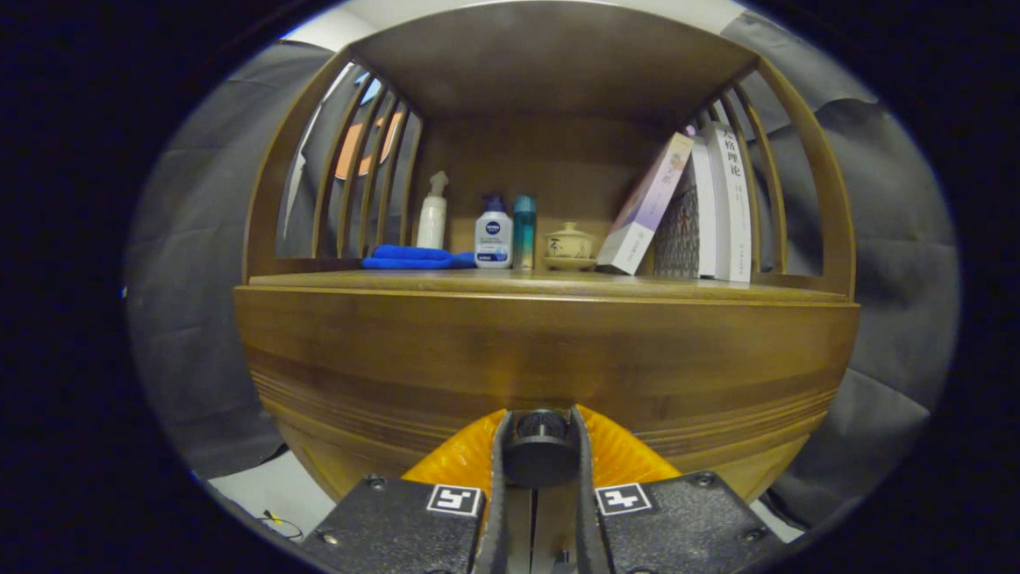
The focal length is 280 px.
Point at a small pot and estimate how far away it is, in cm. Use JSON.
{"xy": [567, 242], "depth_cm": 40.4}
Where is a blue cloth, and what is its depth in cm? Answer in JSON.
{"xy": [461, 260], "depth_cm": 38.8}
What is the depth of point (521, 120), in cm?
44.7
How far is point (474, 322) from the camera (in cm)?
13.6
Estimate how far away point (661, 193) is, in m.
0.297
